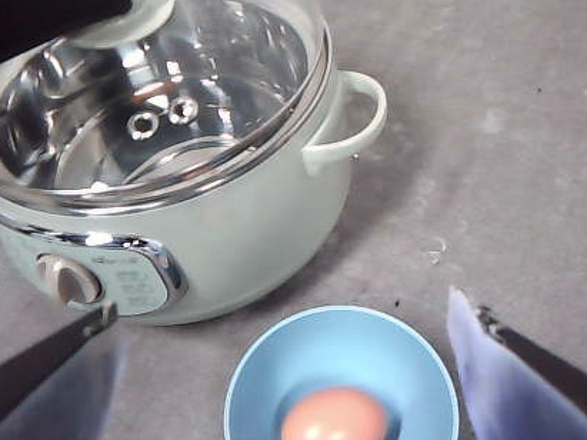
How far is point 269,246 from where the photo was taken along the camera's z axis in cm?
38.5

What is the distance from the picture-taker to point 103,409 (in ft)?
0.39

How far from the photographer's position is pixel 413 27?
61.2 cm

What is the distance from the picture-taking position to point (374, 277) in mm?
447

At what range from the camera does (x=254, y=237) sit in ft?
1.22

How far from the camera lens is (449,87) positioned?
0.56m

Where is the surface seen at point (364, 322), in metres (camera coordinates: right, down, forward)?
(0.041, 0.059, 0.372)

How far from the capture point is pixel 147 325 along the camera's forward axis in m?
0.45

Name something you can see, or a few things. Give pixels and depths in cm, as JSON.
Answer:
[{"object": "lid", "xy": [207, 40], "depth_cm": 46.3}, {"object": "blue plate", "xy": [416, 403], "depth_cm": 36.7}, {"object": "egg", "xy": [333, 430], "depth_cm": 34.6}, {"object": "steamer", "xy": [252, 225], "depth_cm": 36.5}]

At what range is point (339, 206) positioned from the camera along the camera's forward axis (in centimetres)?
43.0

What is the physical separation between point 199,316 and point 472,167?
239 millimetres

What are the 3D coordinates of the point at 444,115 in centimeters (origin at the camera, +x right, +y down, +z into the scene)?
(12.7, -8.8, 53.6)

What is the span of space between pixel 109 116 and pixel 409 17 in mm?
316

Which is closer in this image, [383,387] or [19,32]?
[19,32]

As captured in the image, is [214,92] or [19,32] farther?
[214,92]

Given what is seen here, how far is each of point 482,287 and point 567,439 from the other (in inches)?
13.80

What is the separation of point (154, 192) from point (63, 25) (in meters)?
0.11

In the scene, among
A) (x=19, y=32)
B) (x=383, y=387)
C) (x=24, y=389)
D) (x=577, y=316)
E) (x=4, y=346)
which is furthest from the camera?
(x=4, y=346)
